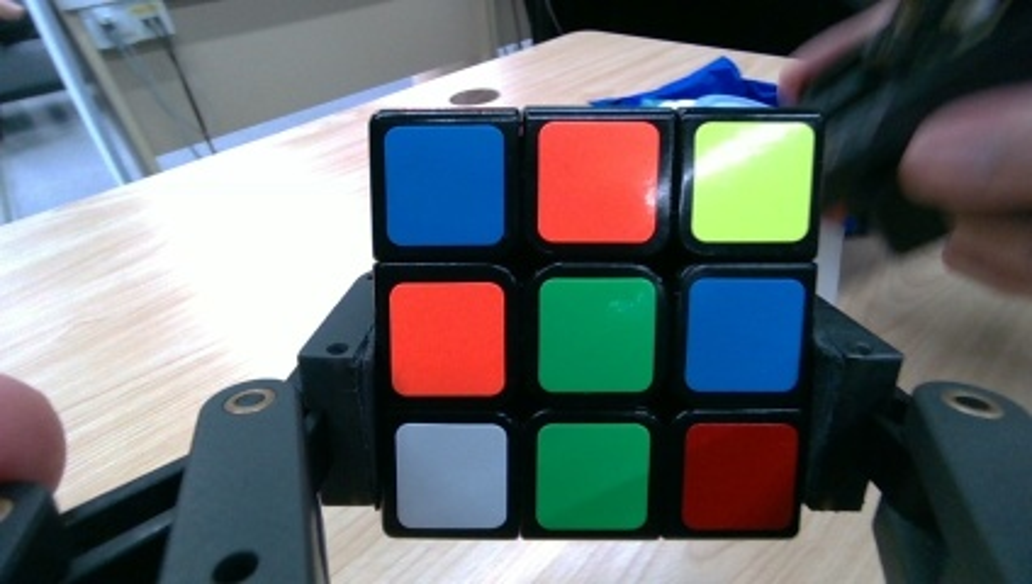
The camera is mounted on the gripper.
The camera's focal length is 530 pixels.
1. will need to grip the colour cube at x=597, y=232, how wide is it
6.2 centimeters
